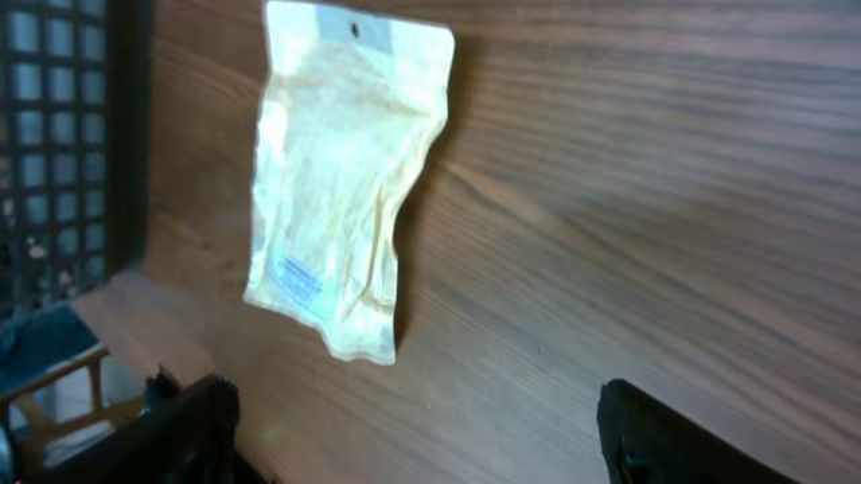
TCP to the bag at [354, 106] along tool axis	194 mm
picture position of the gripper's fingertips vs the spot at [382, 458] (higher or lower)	higher
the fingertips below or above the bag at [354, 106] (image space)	below
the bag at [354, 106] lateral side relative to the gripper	left
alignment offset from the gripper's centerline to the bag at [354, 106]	left: 44 mm, up: 36 mm
